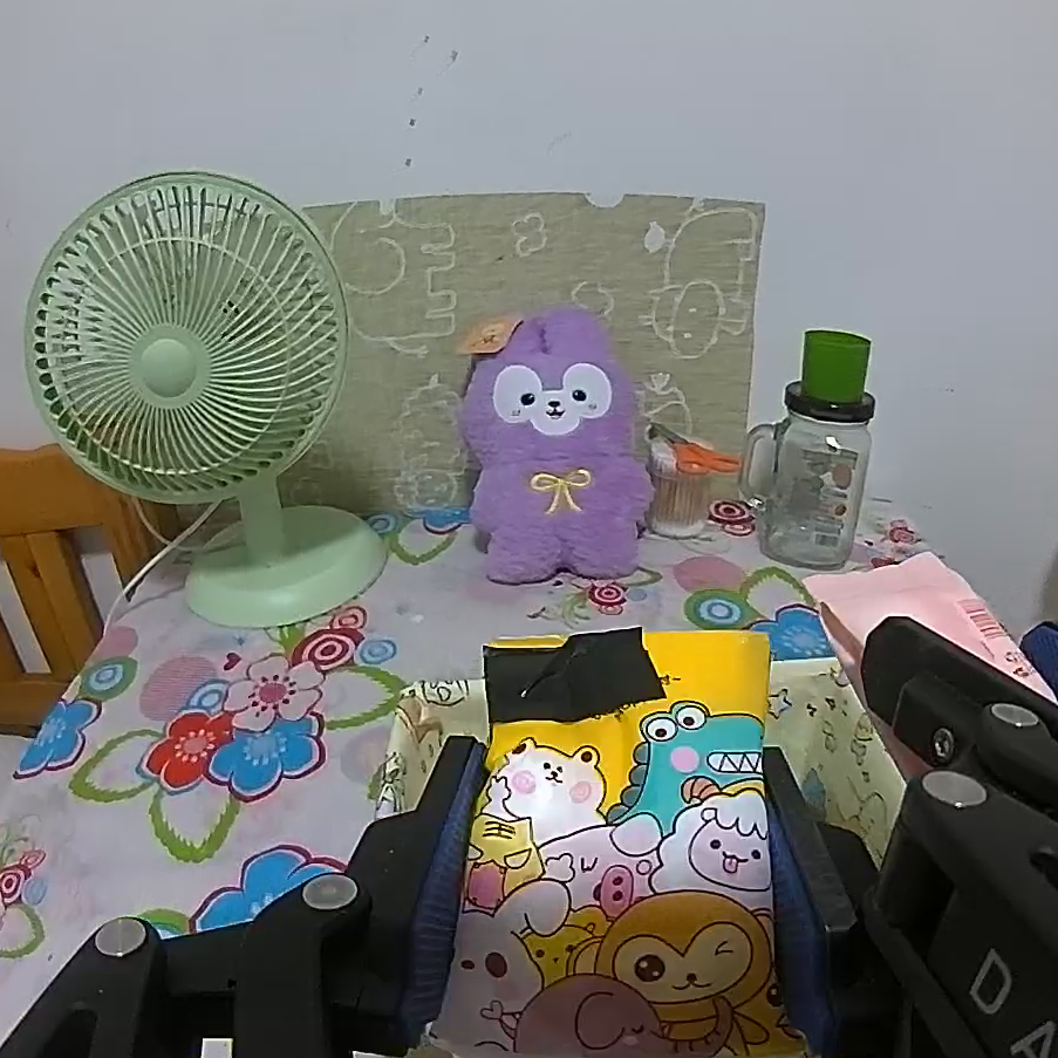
Question: In the camera image, which way does the gripper travel when it goes straight from the green desk fan over to the yellow cartoon tissue pack: left or right?
Answer: right

Question: A crop window starts centred on the image; to move it farther from the green desk fan, should it slide left or right?
Answer: right

Question: A list sorted from nearest to farthest from the camera puts the green desk fan before the purple plush. Is that order wrong or correct?
Answer: correct

Question: If the true camera distance of the purple plush were mistakenly recorded as the distance of the yellow cartoon tissue pack, would the recorded value for the yellow cartoon tissue pack be too low or too high?
Answer: too high

